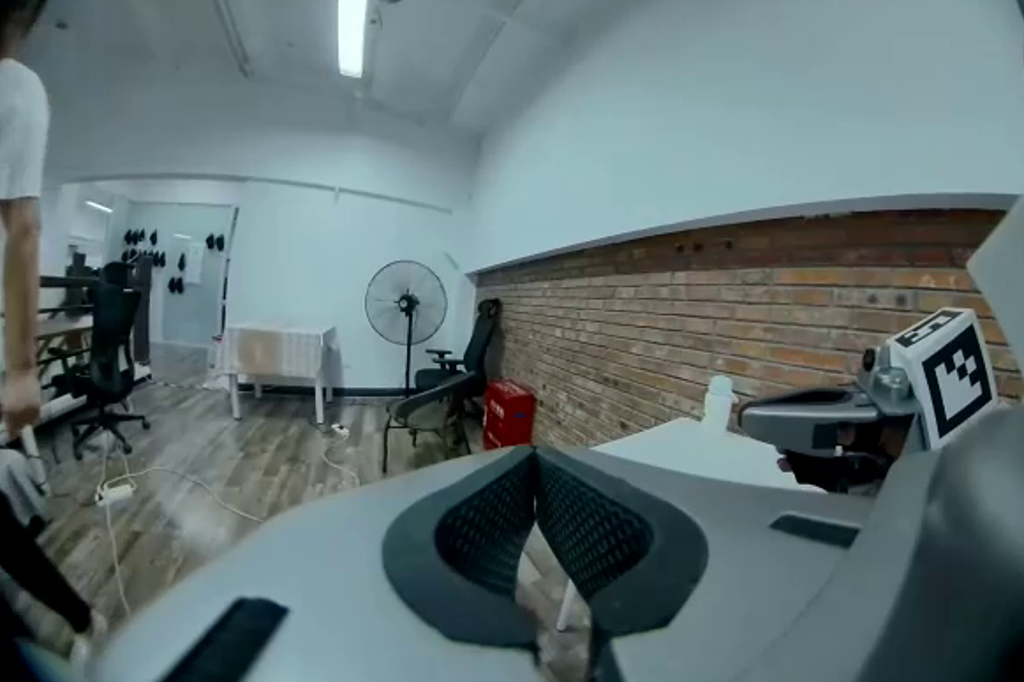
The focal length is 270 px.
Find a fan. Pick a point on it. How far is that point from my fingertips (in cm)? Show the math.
Where the fingertips would meet: at (545, 439), depth: about 11.0 cm
Fan: at (408, 302), depth: about 229.6 cm
Ahead = object depth - fingertip depth = 229.6 - 11.0 = 218.6 cm
Right of the fingertips: about -108.5 cm
Down from the fingertips: about -18.6 cm
Distance = sqrt(ahead^2 + right^2 + down^2) = sqrt(218.6^2 + (-108.5)^2 + (-18.6)^2) = 244.8 cm
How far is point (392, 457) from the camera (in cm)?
152.4
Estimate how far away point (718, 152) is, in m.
0.658
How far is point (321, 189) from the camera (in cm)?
209.0
